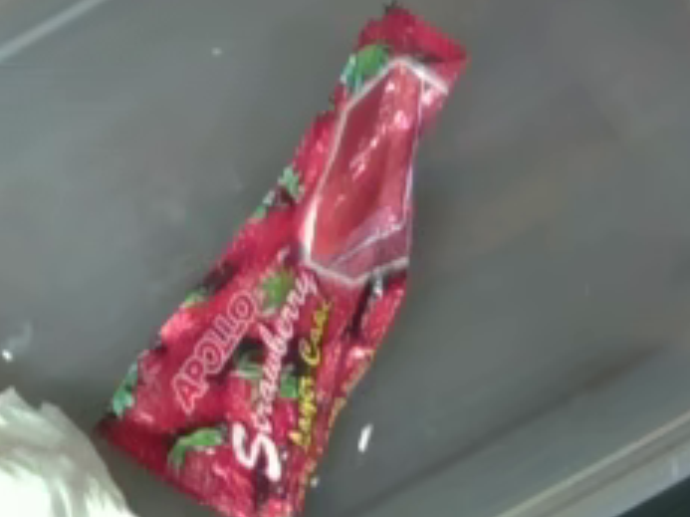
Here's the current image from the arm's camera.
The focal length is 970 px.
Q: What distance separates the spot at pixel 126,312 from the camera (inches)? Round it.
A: 10in
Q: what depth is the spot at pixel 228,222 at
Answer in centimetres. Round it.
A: 26cm
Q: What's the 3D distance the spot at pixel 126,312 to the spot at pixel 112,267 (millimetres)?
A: 13mm
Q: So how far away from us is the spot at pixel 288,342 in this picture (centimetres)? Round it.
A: 25cm
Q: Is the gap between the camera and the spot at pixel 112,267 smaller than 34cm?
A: yes
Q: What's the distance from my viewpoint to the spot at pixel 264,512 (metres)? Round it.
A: 0.24m
